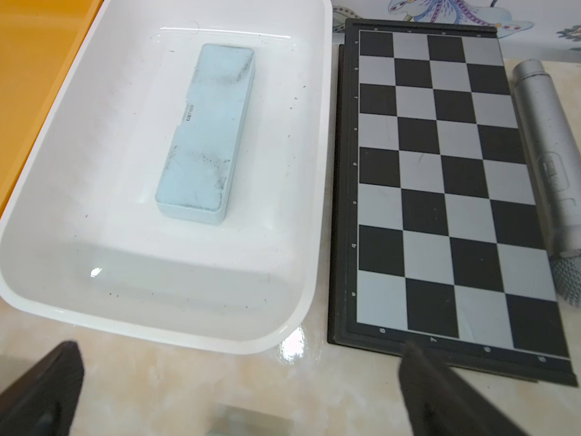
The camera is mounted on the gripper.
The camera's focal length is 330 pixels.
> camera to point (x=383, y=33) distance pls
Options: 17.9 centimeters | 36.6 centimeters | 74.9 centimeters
36.6 centimeters
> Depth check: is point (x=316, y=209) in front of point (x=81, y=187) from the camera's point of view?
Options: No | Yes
Yes
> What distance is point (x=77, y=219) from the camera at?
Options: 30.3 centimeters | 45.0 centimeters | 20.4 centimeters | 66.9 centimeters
30.3 centimeters
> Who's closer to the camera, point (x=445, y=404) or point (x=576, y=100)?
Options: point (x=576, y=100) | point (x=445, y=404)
point (x=445, y=404)
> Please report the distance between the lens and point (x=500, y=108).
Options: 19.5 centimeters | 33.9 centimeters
33.9 centimeters
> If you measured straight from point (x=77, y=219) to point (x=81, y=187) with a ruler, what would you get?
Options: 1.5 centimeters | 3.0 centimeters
3.0 centimeters
